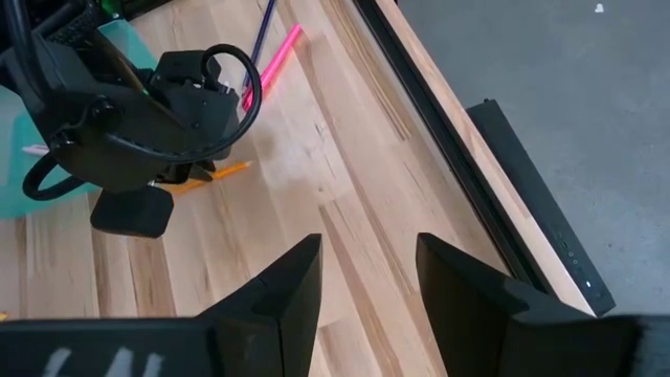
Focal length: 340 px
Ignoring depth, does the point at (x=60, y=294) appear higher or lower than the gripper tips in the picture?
Lower.
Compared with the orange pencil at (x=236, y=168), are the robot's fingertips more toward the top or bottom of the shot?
Bottom.
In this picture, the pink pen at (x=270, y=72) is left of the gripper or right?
left
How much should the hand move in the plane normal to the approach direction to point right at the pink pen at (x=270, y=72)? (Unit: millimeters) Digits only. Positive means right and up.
(-100, 42)
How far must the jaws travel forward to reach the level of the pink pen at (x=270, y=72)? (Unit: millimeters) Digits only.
354
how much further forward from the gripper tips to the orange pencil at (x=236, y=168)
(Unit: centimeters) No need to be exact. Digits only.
28
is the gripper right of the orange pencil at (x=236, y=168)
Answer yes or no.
Yes.
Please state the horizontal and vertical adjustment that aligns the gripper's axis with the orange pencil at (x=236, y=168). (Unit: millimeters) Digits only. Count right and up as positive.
(-134, -61)
